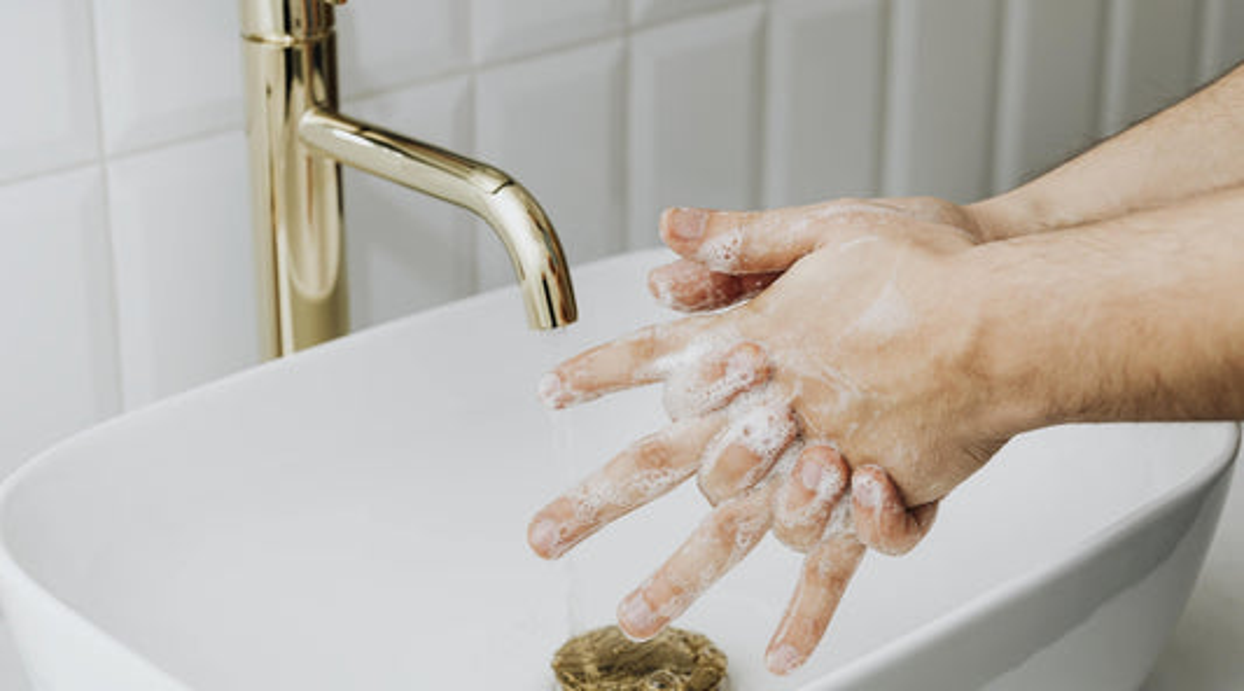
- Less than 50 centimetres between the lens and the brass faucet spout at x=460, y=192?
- nope
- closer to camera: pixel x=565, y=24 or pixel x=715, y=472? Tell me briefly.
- It's pixel x=715, y=472.
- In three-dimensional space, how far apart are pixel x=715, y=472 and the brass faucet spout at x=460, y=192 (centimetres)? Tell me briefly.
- approx 13.4 centimetres
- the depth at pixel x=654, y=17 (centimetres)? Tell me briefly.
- The camera is 130.5 centimetres from pixel x=654, y=17.
